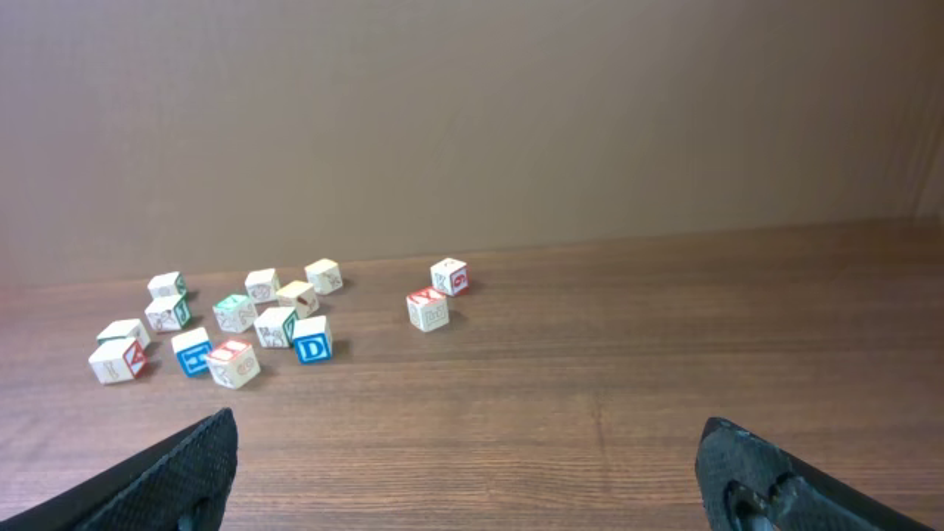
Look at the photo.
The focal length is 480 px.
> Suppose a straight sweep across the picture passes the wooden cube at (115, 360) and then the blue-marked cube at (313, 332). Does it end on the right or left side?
right
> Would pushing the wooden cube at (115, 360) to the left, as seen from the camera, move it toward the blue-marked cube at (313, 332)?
no
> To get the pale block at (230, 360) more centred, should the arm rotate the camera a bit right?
no
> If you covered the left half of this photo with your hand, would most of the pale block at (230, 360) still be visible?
no
